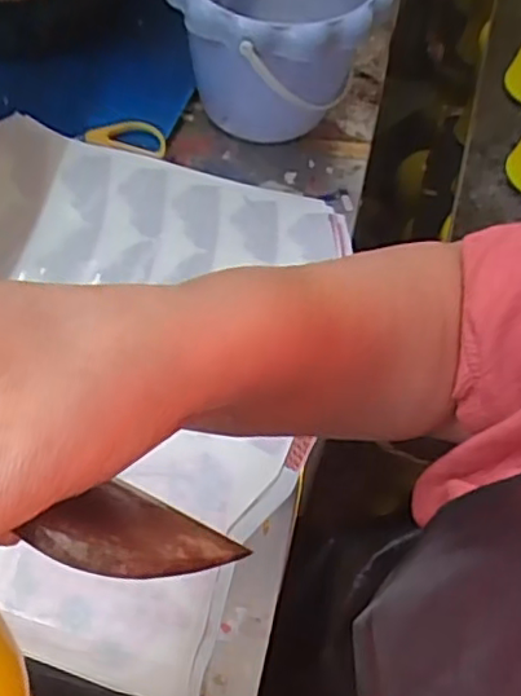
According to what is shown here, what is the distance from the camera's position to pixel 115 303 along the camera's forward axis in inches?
7.77

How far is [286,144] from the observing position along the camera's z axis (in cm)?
61.6

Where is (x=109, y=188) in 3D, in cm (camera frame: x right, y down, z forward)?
(-11.3, -11.8, 54.6)

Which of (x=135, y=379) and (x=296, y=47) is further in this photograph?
(x=296, y=47)

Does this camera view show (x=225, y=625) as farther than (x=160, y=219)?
No

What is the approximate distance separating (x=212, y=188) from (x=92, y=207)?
0.093m

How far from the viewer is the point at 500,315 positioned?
30.9 cm

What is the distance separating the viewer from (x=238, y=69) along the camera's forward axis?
51.9cm

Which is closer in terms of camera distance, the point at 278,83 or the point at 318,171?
the point at 278,83

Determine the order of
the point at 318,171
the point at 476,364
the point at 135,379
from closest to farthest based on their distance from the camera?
the point at 135,379
the point at 476,364
the point at 318,171

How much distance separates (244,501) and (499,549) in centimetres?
20.2

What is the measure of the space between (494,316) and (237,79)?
306 mm

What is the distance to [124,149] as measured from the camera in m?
0.575

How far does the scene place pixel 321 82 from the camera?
54.7 cm

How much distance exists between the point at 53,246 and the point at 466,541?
36.5 centimetres

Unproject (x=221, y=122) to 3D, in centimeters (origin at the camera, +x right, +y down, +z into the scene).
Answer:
(-3.3, -18.0, 60.5)

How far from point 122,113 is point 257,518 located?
39.6cm

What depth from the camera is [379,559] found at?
42.9 centimetres

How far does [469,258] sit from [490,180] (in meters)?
0.410

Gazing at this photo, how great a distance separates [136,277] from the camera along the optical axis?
0.521m

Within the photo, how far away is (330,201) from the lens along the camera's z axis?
22.90 inches

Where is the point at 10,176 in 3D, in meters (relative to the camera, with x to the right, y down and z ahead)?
(-0.181, -0.123, 0.524)

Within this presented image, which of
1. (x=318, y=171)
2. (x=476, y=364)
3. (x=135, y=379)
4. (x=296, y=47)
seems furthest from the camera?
(x=318, y=171)
